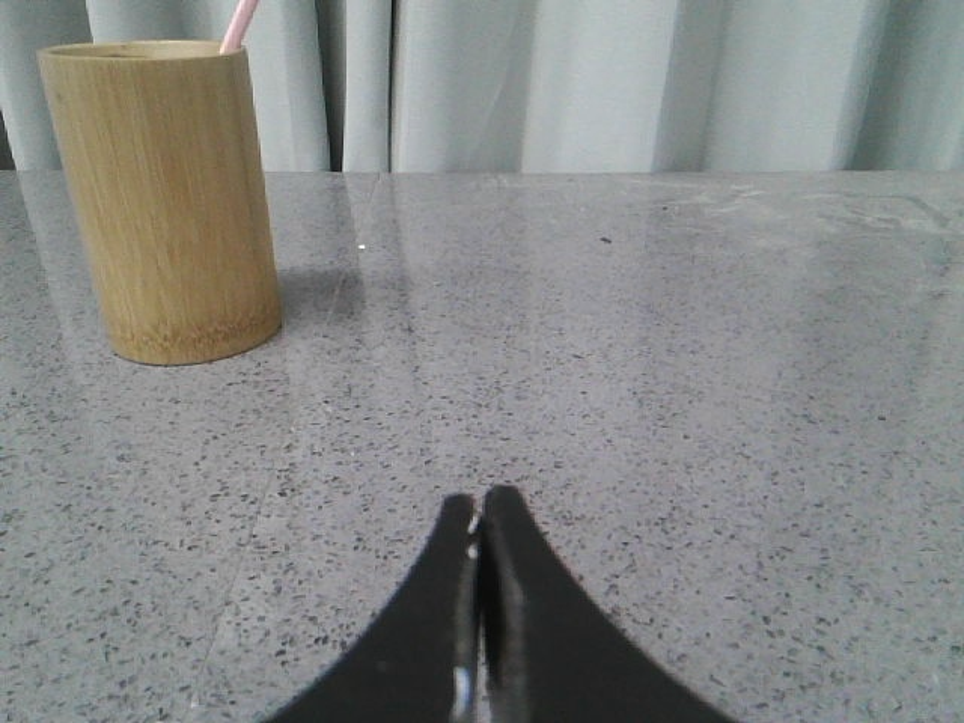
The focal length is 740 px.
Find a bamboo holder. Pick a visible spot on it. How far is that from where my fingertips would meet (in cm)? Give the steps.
Where the fingertips would meet: pixel (496, 547), depth ≈ 11.7 cm
Bamboo holder: pixel (163, 198), depth ≈ 29.6 cm
Ahead = object depth − fingertip depth = 29.6 − 11.7 = 17.9 cm
Right of the fingertips ≈ -12.7 cm
Down from the fingertips ≈ -9.0 cm
Total distance = √(ahead² + right² + down²) = √(17.9² + (-12.7)² + (-9.0)²) = 23.7 cm
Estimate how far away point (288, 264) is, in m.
0.451
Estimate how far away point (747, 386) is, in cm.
32.1
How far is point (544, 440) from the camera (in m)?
0.281
